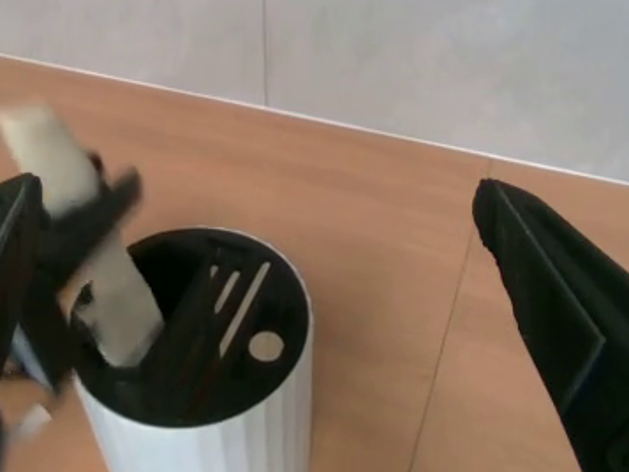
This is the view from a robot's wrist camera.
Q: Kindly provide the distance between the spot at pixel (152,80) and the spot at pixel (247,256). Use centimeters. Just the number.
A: 55.0
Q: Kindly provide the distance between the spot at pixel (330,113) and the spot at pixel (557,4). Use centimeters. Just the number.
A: 28.6
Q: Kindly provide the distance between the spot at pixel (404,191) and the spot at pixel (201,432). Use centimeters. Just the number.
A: 44.8
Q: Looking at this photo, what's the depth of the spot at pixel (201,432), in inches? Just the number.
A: 12.1
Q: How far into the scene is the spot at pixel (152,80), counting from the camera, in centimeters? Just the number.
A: 83.3
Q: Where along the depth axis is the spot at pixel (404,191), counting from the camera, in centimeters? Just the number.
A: 69.4
